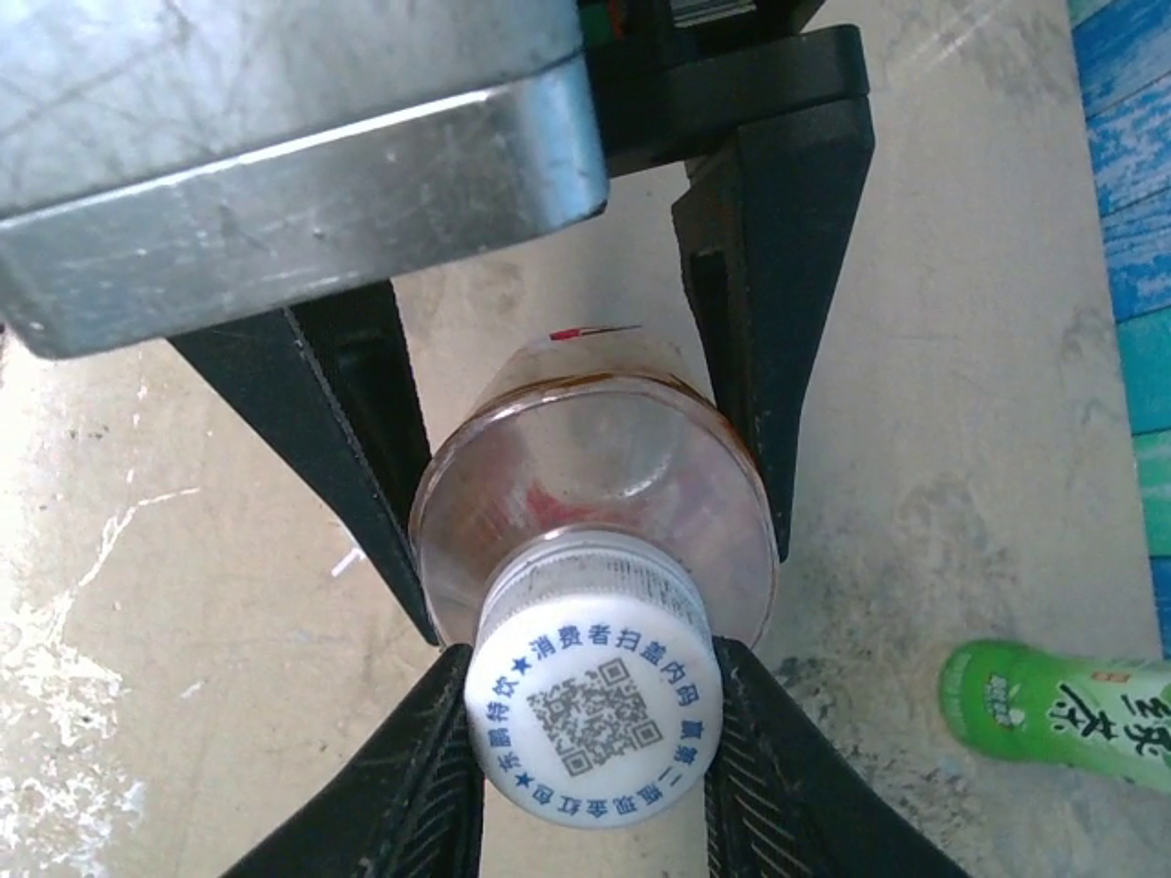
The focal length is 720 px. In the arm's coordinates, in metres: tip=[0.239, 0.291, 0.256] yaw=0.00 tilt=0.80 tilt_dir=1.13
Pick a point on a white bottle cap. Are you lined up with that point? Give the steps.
White bottle cap: pixel (591, 714)
Spot straight below the gripper: (596, 679)
Error right in the picture ≈ -0.007 m
Error up in the picture ≈ -0.002 m
Picture right, in the arm's axes = (cos(yaw), sin(yaw)) = (cos(0.00), sin(0.00)) = (1.000, 0.000)
Picture up, in the arm's axes = (-sin(yaw), cos(yaw)) = (0.000, 1.000)
Move = error right × picture right + error up × picture up = -0.007 × (1.000, 0.000) + (-0.002) × (0.000, 1.000) = (-0.007, -0.002) m
New position = tip + move = (0.239, 0.291) + (-0.007, -0.002) = (0.232, 0.289) m
Distance to move = √((-0.007)² + (-0.002)²) = 0.007 m
Lined up (within 0.02 m)? 0.007 < 0.02, so yes
